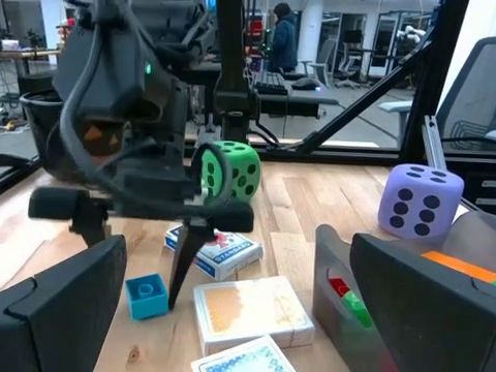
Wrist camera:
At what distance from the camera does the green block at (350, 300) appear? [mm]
250
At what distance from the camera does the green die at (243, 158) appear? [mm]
484
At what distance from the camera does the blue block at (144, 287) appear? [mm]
311
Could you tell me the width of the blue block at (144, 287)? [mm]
35
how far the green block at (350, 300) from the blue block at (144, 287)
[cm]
17.8
